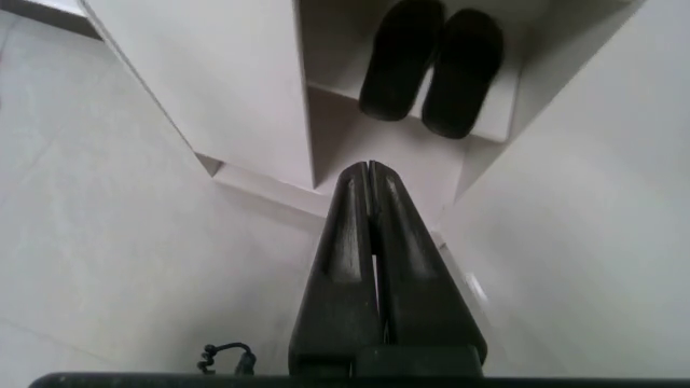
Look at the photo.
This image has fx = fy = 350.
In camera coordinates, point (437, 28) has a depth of 0.470 m.
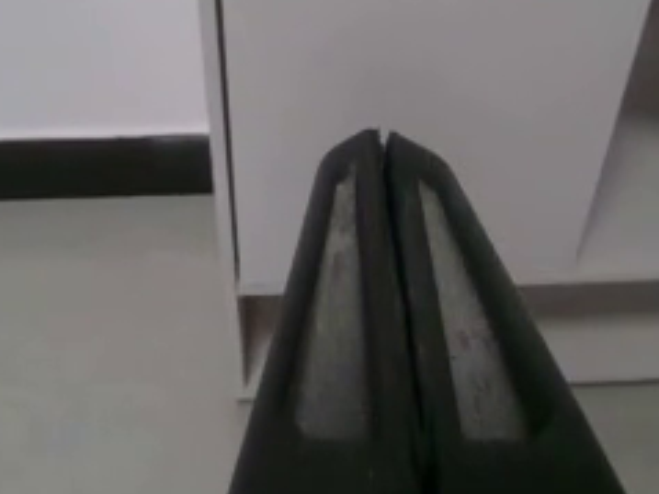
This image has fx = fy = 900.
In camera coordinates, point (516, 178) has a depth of 0.528 m.
